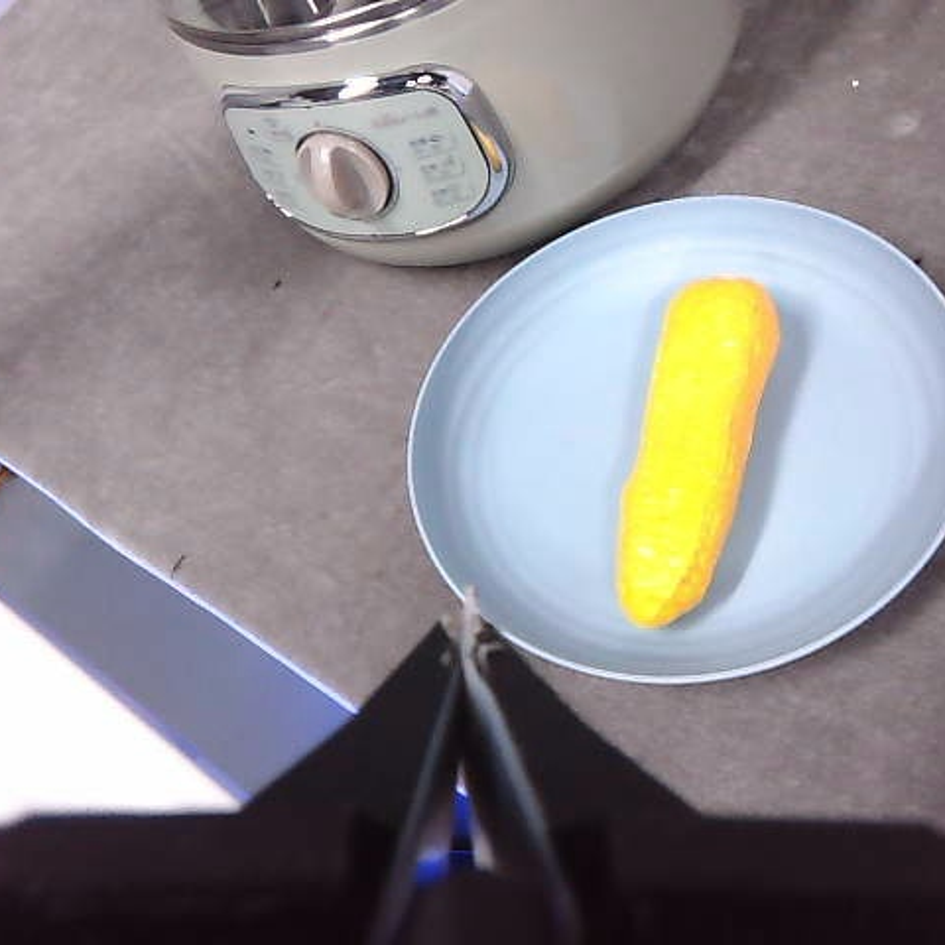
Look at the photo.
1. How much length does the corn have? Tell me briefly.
The span of the corn along its longest direction is 12.8 cm.
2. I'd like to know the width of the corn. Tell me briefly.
A grasp on the corn requires a jaw opening of about 3.6 cm.
